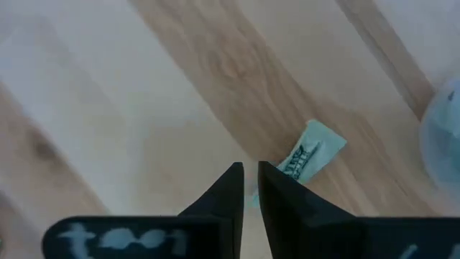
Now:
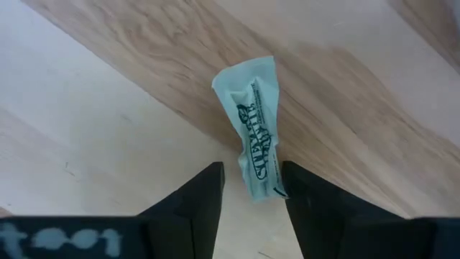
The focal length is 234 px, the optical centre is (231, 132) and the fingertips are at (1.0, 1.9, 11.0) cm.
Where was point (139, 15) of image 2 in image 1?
[222, 53]
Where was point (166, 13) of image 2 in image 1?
[241, 57]
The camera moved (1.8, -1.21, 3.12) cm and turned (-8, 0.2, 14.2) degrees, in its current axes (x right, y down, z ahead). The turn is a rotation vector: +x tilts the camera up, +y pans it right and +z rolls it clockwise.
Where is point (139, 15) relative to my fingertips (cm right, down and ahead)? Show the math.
In image 1: (222, 53)
Lens distortion: small
Corrected for the turn = (222, 53) rotated by (8, -0.2, -14.2) degrees = (196, 20)
Parallax in x = 196 - 139 = 57 px
Pixels from centre = 196 - 231 = -35 px
Depth = (focal length * move right - pixels from centre * move ahead) / parallax = (234 * 1.8 - (-35) * 3.12) / 57 = (421.2 - (-109.2)) / 57 = 530.4 / 57 = 9.3 cm
Right of the camera = (x - centre x) * depth / focal length = (139 - 231) * 9.3 / 234 = -3.7 cm
Down from the camera = (y - centre y) * depth / focal length = (15 - 132) * 9.3 / 234 = -4.7 cm
From the fingertips = (right, down, depth) - fingertips = (-3.7, -4.7, 9.3) - (1.0, 1.9, 11.0) = (-4.7, -6.6, -1.7) cm
If I closed now, would that point be between the fingertips? no
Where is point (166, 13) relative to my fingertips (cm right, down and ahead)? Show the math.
In image 1: (241, 57)
Lens distortion: small
Corrected for the turn = (241, 57) rotated by (8, -0.2, -14.2) degrees = (217, 19)
Parallax in x = 217 - 166 = 51 px
Pixels from centre = 217 - 231 = -14 px
Depth = (focal length * move right - pixels from centre * move ahead) / parallax = (234 * 1.8 - (-14) * 3.12) / 51 = (421.2 - (-43.68)) / 51 = 464.88 / 51 = 9.1 cm
Right of the camera = (x - centre x) * depth / focal length = (166 - 231) * 9.1 / 234 = -2.5 cm
Down from the camera = (y - centre y) * depth / focal length = (13 - 132) * 9.1 / 234 = -4.6 cm
From the fingertips = (right, down, depth) - fingertips = (-2.5, -4.6, 9.1) - (1.0, 1.9, 11.0) = (-3.5, -6.5, -1.9) cm
If I closed now, would that point be between the fingertips? no
